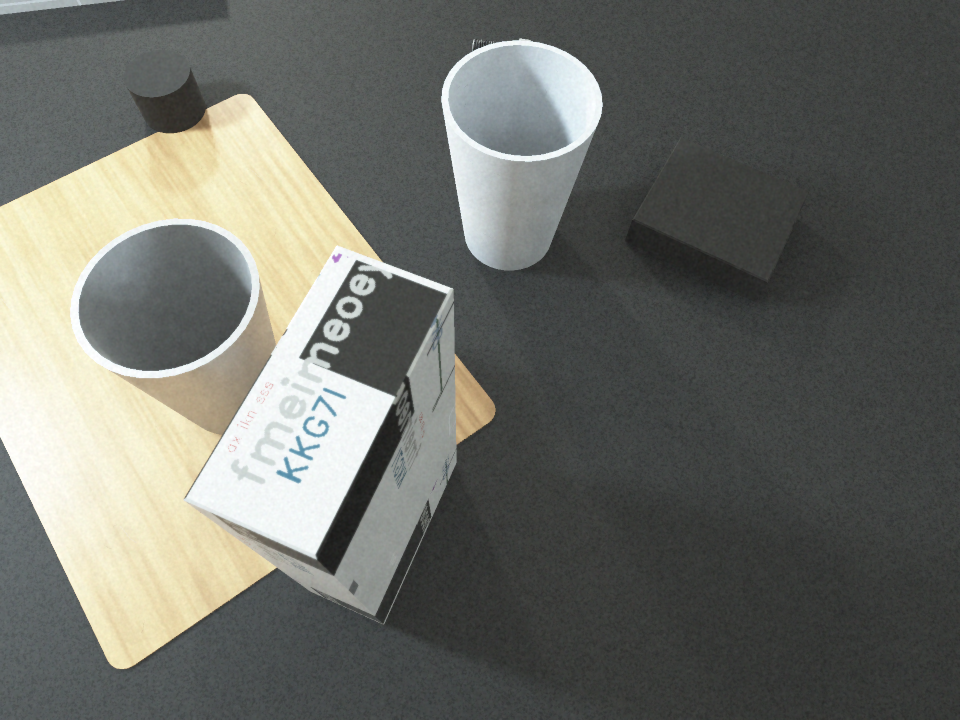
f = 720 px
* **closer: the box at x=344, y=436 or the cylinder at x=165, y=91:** The box
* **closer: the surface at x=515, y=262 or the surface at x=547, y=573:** The surface at x=547, y=573
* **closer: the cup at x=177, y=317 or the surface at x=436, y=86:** The cup at x=177, y=317
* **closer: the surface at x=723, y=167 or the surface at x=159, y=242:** The surface at x=159, y=242
